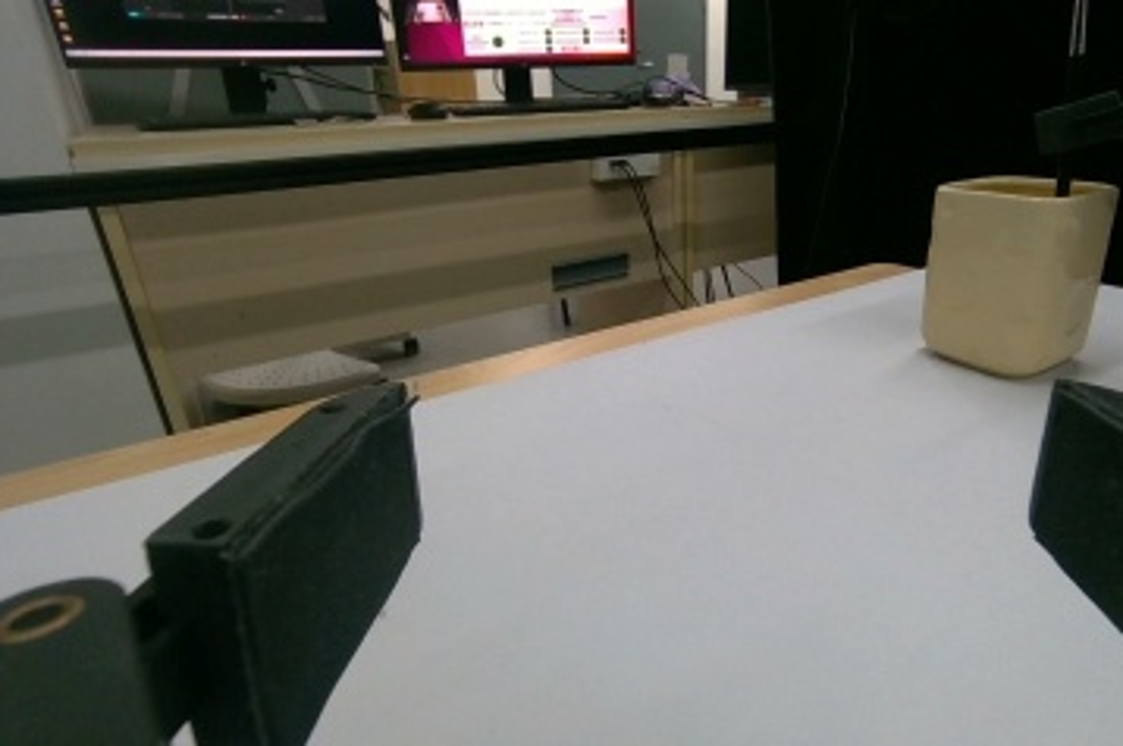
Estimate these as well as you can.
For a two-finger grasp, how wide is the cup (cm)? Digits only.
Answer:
9.9
